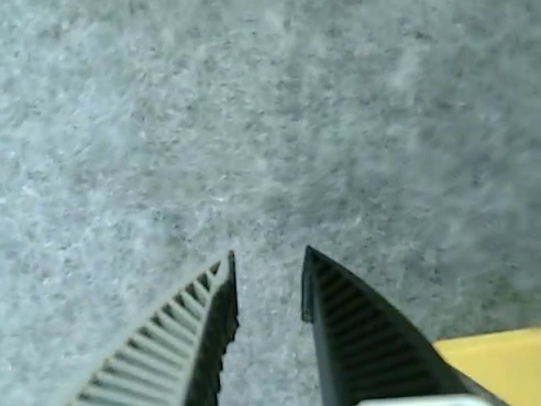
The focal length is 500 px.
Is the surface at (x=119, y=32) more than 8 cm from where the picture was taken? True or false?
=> true
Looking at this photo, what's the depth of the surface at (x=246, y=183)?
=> 13.4 cm
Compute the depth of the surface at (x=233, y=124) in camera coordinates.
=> 13.3 cm
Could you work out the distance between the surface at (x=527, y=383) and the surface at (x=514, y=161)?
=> 5.5 cm
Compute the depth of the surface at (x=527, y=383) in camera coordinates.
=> 12.4 cm
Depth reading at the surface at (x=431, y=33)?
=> 12.5 cm
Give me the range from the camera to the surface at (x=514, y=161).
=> 12.6 cm
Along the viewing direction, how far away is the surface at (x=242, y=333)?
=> 13.8 cm
